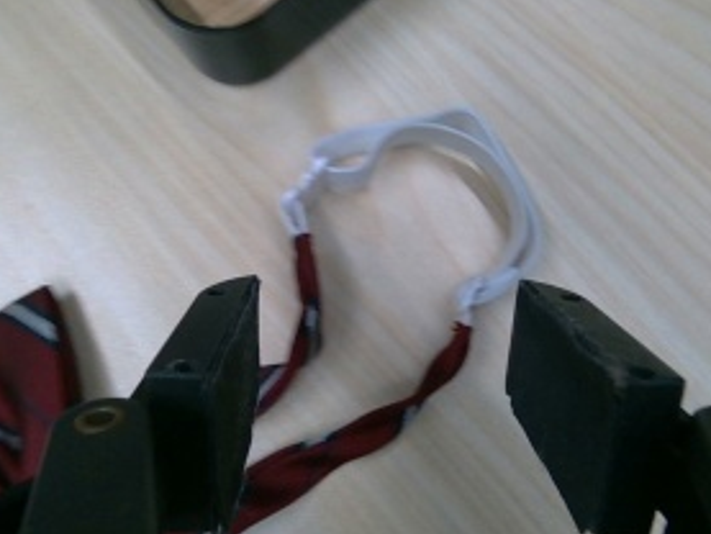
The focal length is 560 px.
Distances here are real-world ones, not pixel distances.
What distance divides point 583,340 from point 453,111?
0.338 ft

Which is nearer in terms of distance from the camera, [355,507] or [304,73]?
[355,507]

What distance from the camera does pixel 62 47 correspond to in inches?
6.83

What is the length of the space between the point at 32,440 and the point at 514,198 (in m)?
0.149

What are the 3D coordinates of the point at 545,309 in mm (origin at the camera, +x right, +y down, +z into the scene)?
(30, 7, 91)

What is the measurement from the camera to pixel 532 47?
172 mm

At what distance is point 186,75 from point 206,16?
0.061 ft

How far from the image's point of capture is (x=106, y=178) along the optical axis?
0.544ft

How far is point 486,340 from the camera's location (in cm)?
15.7

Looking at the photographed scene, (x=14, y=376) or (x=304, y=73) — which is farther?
(x=304, y=73)

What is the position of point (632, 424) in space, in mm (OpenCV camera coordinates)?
(34, 20, 70)

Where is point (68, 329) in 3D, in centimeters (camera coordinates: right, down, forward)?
(-8.3, 1.8, 15.7)

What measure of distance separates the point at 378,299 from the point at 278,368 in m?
0.034

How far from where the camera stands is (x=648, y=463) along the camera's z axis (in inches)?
2.82

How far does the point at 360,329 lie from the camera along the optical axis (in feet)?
0.517

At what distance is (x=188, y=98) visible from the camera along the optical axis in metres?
0.170

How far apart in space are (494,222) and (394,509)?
0.085m

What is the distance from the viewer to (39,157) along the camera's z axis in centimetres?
16.7

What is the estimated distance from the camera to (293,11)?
144mm

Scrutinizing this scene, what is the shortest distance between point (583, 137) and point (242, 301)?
121 millimetres
